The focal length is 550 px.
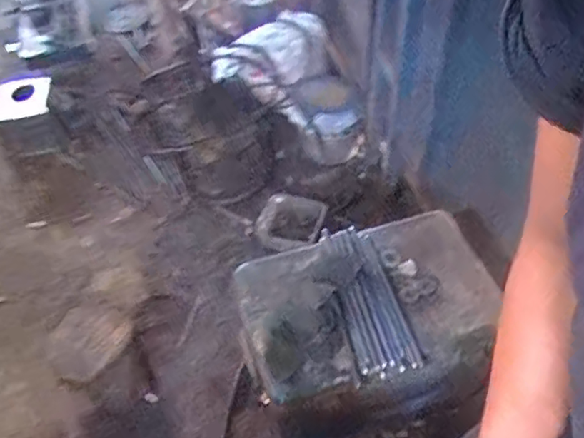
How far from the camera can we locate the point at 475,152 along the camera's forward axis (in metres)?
1.32

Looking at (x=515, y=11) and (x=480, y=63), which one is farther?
(x=480, y=63)

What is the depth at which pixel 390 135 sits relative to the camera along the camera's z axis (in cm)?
149.6

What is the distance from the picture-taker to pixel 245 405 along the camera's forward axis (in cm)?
133.9

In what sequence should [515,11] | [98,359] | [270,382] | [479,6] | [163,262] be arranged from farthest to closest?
[163,262]
[98,359]
[479,6]
[270,382]
[515,11]

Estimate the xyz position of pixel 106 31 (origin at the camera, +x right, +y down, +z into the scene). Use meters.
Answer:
(-0.782, -0.794, 2.324)

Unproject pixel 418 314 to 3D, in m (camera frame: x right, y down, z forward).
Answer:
(0.244, 0.185, 1.068)

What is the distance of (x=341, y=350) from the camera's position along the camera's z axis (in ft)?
3.33

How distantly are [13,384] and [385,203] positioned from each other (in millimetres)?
1177

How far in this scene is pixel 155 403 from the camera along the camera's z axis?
136.5 centimetres

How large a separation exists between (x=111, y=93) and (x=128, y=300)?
40.53 inches

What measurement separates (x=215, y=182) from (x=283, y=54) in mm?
492

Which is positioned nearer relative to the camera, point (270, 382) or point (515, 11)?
point (515, 11)

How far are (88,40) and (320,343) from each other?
1.85m

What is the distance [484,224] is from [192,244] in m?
0.84

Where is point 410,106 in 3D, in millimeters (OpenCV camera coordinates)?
(300, -284, 1390)

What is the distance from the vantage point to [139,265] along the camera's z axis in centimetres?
164.4

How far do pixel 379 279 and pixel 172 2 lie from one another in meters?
1.54

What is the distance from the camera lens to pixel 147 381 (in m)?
1.38

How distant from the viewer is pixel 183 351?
1465 mm

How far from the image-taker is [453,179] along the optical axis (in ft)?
4.49

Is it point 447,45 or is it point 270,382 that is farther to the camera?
point 447,45

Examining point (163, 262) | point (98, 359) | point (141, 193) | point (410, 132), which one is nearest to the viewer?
point (98, 359)
